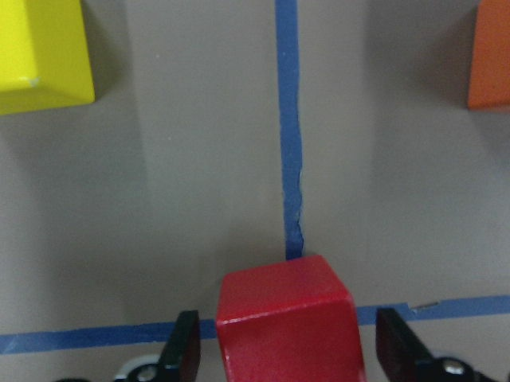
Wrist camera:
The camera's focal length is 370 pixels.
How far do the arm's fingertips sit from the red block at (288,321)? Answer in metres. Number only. 0.032
